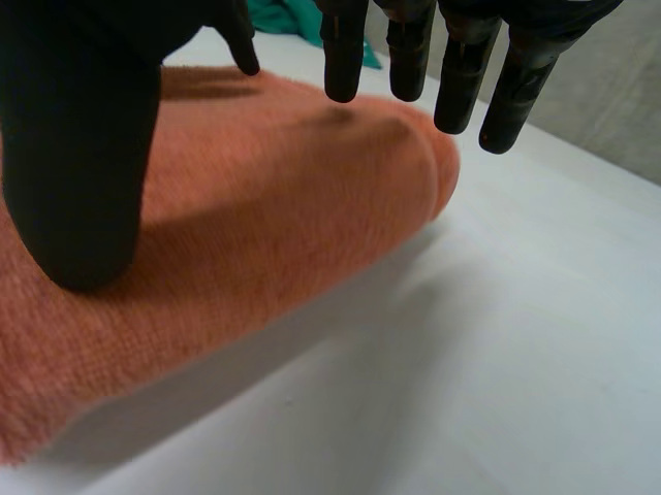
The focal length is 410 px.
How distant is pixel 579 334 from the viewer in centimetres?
21.7

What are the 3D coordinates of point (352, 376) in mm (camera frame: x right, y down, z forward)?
(10, 52, 160)

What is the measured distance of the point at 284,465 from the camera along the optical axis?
128 millimetres

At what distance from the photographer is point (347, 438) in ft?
0.46

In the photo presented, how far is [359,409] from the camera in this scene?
0.490 feet

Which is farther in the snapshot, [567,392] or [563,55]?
[563,55]

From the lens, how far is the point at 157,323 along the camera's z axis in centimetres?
11.1

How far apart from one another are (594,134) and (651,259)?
30.6 cm

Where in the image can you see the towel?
[270,205]

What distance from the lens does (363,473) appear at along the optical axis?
131 millimetres

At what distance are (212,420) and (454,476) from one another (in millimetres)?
84

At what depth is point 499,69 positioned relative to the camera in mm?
618

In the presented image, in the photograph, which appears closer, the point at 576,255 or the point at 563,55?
the point at 576,255

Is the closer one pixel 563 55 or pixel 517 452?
pixel 517 452

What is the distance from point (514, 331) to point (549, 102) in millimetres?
506

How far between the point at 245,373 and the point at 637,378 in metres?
0.19

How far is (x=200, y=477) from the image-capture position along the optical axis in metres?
0.12

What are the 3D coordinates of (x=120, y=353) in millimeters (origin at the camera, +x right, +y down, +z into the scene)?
(-54, 28, 105)
